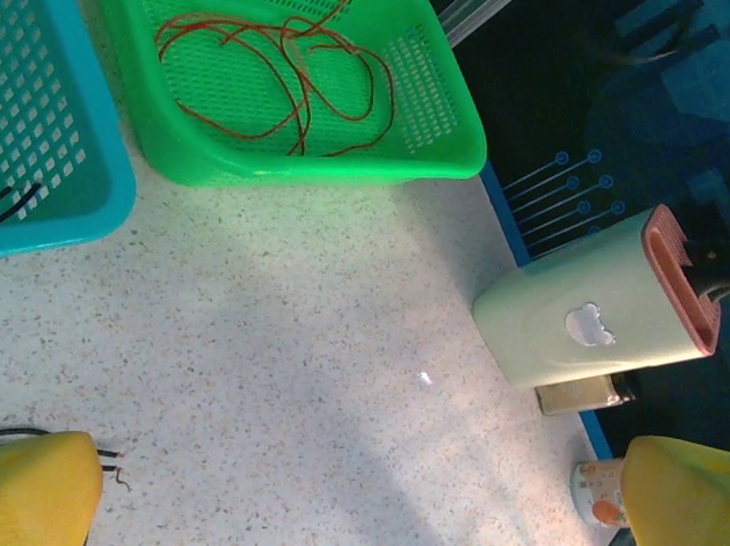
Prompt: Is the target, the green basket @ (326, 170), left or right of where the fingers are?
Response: Left

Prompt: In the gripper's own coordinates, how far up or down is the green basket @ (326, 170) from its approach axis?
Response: 1.5 inches down

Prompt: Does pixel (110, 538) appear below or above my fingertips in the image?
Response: Below

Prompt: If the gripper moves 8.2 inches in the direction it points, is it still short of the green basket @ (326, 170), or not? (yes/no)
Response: Yes

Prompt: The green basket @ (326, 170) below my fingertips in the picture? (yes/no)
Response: No

